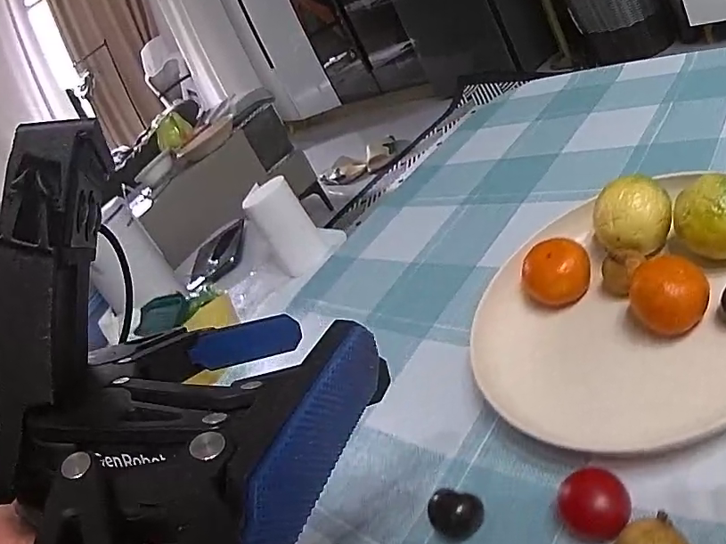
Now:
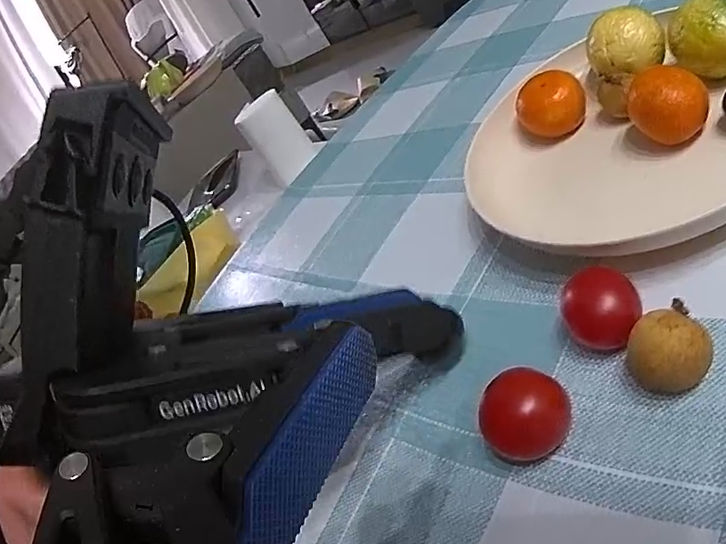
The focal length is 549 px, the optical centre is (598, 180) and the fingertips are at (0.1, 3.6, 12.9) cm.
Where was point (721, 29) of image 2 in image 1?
out of view
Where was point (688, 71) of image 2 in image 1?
[691, 262]
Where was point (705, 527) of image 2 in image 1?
out of view
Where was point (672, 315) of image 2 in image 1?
[656, 528]
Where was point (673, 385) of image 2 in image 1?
out of view
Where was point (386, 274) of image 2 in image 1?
[391, 422]
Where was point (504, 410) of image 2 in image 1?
out of view
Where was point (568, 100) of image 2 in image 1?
[573, 273]
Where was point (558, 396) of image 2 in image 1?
out of view
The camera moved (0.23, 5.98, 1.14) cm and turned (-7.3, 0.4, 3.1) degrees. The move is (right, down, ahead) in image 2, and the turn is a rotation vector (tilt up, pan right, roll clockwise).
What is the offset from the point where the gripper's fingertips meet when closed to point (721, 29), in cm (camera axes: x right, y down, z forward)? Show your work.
Same point in image 1: out of view, so can't triangulate
Depth ≈ 27.6 cm
Right of the camera ≈ 6.5 cm
Down from the camera ≈ -7.9 cm
Offset = (right, down, depth) − fingertips = (6.5, -7.9, 27.6) − (0.1, 3.6, 12.9) = (6.4, -11.5, 14.7) cm
Would the fingertips close on that exact spot? no
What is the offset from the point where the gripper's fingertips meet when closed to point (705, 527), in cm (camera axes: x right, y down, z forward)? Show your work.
Same point in image 1: out of view, so can't triangulate
Depth ≈ 13.8 cm
Right of the camera ≈ 3.2 cm
Down from the camera ≈ 10.4 cm
Offset = (right, down, depth) − fingertips = (3.2, 10.4, 13.8) − (0.1, 3.6, 12.9) = (3.1, 6.8, 0.9) cm
Would the fingertips close on that exact spot? no
